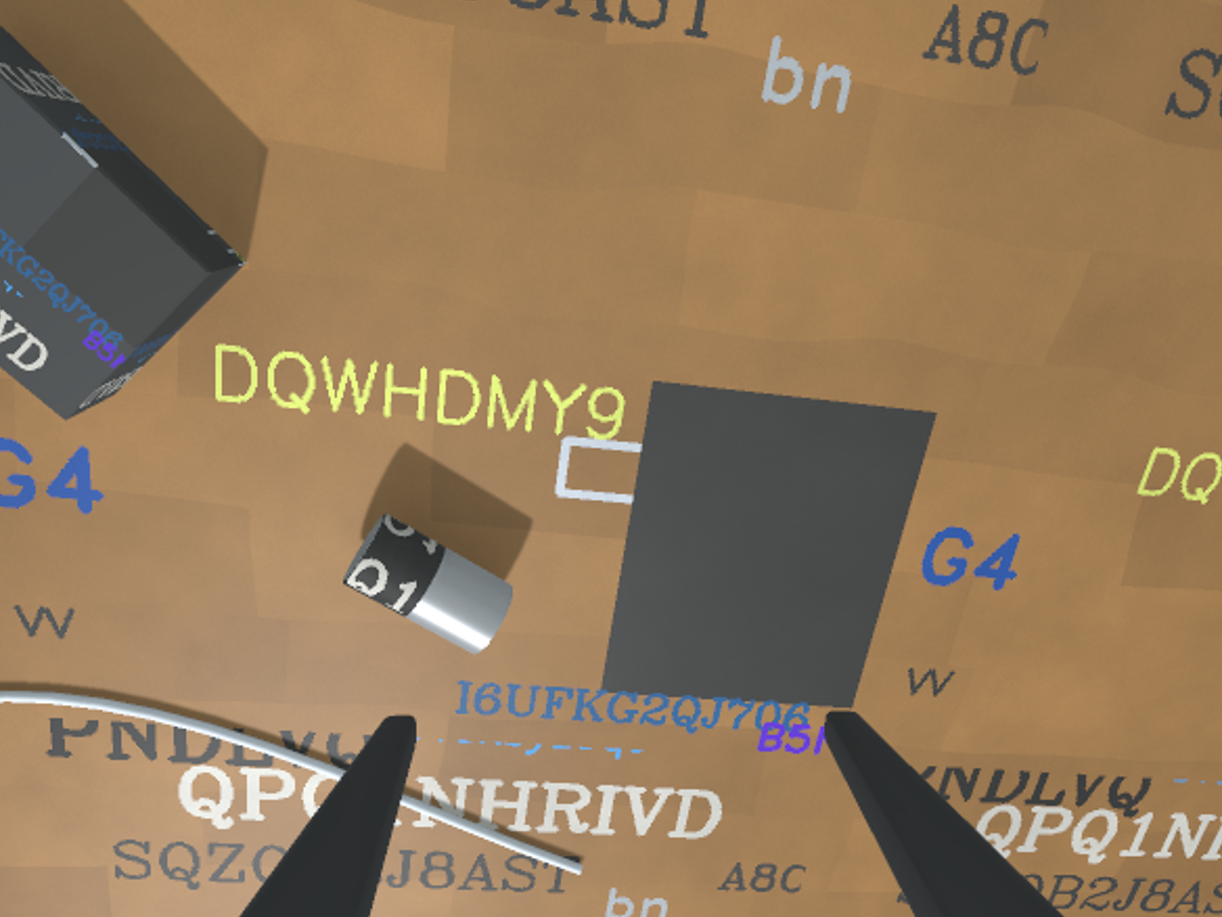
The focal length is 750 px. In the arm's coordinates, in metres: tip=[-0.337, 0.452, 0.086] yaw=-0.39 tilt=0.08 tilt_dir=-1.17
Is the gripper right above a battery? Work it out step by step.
Battery: at (430, 585)
Spot straight below the gripper: (564, 442)
Error right in the image ≈ -0.044 m
Error up in the image ≈ -0.038 m
Image right, in the arm's axes = (cos(yaw), sin(yaw)) = (cos(-0.39), sin(-0.39)) = (0.925, -0.380)
Image up, in the arm's axes = (-sin(yaw), cos(yaw)) = (0.380, 0.925)
Move = error right × image right + error up × image up = -0.044 × (0.925, -0.380) + (-0.038) × (0.380, 0.925) = (-0.055, -0.018) m
Target = tip + move = (-0.337, 0.452) + (-0.055, -0.018) = (-0.392, 0.434) m
Distance to move = √((-0.055)² + (-0.018)²) = 0.058 m
Lined up (within 0.02 m)? 0.058 ≥ 0.02, so no
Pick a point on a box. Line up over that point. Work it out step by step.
Box: at (40, 220)
Spot straight below the gripper: (564, 442)
Error right in the image ≈ -0.136 m
Error up in the image ≈ 0.074 m
Image right, in the arm's axes = (cos(yaw), sin(yaw)) = (cos(-0.39), sin(-0.39)) = (0.925, -0.380)
Image up, in the arm's axes = (-sin(yaw), cos(yaw)) = (0.380, 0.925)
Move = error right × image right + error up × image up = -0.136 × (0.925, -0.380) + 0.074 × (0.380, 0.925) = (-0.098, 0.120) m
Target = tip + move = (-0.337, 0.452) + (-0.098, 0.120) = (-0.435, 0.572) m
Distance to move = √((-0.098)² + 0.120²) = 0.155 m
Lined up to begin with (within 0.02 m)? 0.155 ≥ 0.02, so no
